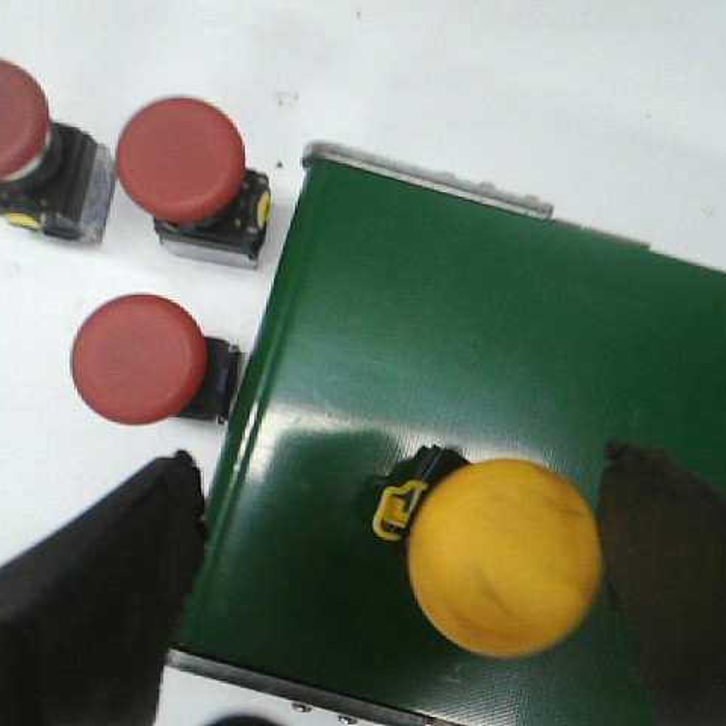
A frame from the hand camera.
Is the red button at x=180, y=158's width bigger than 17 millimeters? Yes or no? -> Yes
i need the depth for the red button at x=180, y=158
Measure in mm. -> 226 millimeters
